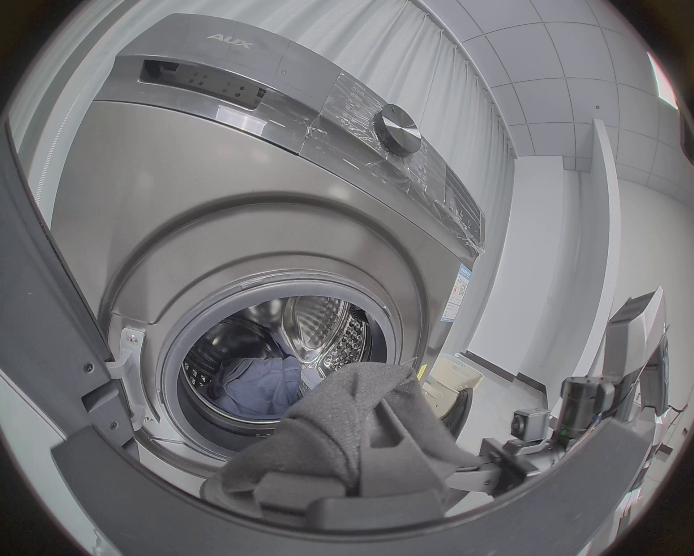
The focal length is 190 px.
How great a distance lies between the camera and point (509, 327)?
169.3 centimetres

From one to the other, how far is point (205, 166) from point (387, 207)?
16.9cm

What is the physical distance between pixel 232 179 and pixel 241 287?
8.5cm

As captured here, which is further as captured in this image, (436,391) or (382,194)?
(436,391)

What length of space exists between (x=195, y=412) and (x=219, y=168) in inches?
11.87

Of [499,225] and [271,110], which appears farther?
[499,225]

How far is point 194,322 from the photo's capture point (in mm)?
130

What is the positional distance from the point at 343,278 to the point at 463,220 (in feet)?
0.718

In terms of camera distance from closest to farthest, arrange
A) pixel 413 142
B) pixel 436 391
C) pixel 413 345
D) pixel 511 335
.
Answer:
pixel 413 142, pixel 413 345, pixel 436 391, pixel 511 335

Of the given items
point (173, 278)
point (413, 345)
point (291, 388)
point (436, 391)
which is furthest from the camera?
point (436, 391)

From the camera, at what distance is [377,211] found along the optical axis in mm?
185

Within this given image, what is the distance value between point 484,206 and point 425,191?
1762 millimetres

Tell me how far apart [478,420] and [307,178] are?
147.8 centimetres

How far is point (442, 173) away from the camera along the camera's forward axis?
0.738 ft

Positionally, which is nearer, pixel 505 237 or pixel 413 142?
pixel 413 142

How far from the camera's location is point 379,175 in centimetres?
17.3

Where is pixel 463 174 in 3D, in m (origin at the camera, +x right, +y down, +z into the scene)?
(0.851, -0.753, 1.131)

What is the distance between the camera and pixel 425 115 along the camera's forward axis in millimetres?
837

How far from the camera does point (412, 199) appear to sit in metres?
0.202

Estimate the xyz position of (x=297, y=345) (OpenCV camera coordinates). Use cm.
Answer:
(-14.5, 20.2, 52.6)

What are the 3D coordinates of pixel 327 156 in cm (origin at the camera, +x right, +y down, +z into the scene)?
(-1.6, -10.4, 14.4)

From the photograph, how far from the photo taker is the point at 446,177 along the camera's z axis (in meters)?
0.230

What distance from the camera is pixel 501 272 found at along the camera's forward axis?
1.884 m
